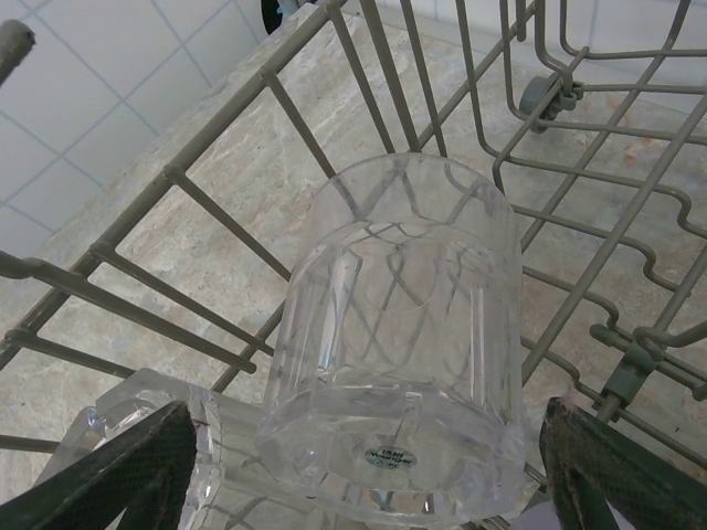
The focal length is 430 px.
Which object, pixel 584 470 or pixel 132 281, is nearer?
pixel 584 470

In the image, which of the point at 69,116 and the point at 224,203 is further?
the point at 69,116

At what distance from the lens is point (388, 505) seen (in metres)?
0.111

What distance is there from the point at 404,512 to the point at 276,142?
0.315 m

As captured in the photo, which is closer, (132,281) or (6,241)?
(132,281)

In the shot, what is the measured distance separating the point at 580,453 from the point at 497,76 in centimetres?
30.4

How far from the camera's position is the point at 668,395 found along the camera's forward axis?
191 millimetres

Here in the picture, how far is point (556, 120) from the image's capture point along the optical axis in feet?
0.863

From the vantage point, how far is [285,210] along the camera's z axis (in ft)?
1.064

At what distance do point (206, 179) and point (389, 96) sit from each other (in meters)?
0.170

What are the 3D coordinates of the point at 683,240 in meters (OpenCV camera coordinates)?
(0.168, -0.013, 0.220)

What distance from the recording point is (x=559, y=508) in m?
0.085

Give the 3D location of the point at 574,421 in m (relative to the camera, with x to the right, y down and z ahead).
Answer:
(0.040, 0.029, 0.080)

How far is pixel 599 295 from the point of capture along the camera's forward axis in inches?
8.67

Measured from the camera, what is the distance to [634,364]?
168 mm

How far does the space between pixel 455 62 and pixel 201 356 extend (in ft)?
0.955

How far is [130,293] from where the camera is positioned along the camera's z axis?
338mm
